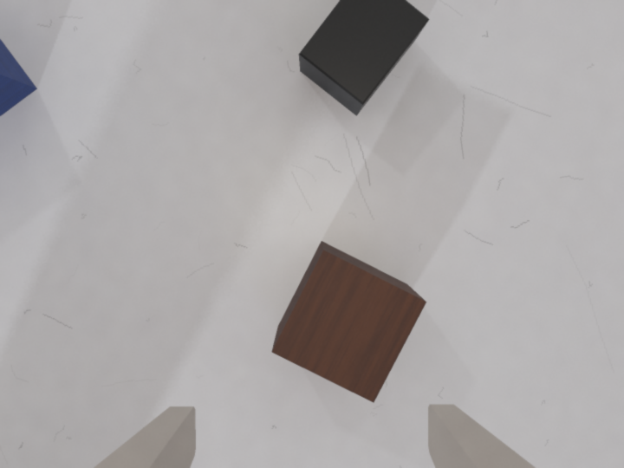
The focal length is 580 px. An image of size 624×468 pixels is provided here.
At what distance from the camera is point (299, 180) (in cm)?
30.4

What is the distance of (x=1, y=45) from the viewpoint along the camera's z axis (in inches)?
11.54

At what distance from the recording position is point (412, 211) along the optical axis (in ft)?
1.003

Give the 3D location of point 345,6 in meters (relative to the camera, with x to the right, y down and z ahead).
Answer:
(0.015, -0.102, 0.261)

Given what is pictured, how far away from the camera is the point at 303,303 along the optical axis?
25.7 centimetres

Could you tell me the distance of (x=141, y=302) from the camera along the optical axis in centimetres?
30.8

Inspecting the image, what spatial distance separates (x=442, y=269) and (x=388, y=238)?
0.033 m

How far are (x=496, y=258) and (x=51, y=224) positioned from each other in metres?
0.235

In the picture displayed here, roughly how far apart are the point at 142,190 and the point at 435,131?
0.512 feet

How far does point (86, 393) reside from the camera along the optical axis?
312 mm

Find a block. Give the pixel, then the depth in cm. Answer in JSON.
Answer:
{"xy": [347, 321], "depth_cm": 25.8}

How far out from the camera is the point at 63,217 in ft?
1.002

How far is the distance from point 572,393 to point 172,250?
0.227 meters

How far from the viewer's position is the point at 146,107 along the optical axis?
302mm

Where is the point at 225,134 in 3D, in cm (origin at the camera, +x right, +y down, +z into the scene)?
(-4.5, -5.2, 30.3)
